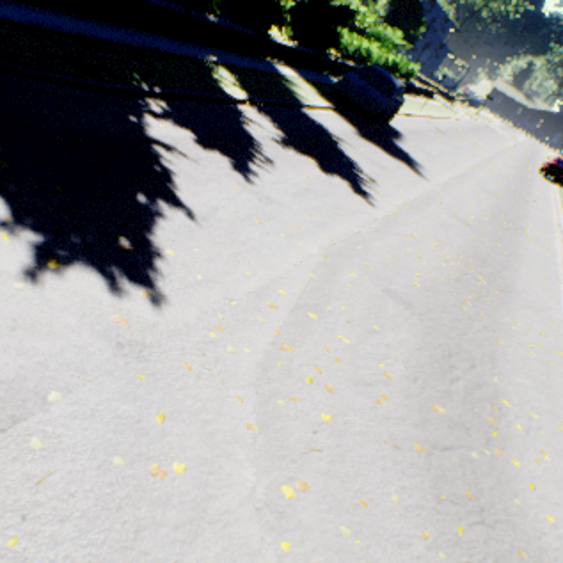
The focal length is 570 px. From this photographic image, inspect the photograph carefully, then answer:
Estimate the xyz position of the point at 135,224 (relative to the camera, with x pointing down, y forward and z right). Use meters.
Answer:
(-0.62, 6.00, -1.60)

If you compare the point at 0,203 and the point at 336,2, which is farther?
the point at 336,2

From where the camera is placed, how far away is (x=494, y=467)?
6.02 m

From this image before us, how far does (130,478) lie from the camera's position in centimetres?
340

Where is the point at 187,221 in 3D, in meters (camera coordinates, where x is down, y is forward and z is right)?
(-0.73, 6.77, -1.17)

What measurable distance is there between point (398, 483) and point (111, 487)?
8.54 ft

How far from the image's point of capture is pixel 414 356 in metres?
7.21

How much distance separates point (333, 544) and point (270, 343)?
81.6 inches

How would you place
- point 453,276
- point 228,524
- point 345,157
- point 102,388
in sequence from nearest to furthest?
point 228,524
point 102,388
point 453,276
point 345,157

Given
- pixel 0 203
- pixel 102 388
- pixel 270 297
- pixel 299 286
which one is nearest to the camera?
pixel 102 388

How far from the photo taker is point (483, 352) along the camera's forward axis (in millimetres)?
8629

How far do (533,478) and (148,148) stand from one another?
625cm

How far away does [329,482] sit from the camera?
14.5ft

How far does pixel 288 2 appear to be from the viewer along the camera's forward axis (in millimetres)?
20750

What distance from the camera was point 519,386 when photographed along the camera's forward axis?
27.3 ft

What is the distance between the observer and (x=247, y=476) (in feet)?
13.0

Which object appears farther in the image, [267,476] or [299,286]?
[299,286]

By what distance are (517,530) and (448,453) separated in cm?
82

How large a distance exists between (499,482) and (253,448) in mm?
2896

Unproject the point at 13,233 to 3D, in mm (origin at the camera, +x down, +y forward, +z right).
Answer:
(-423, 4677, -2350)

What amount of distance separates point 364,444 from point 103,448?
2.47 metres

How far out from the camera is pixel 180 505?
3455 millimetres

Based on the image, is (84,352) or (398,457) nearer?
(84,352)
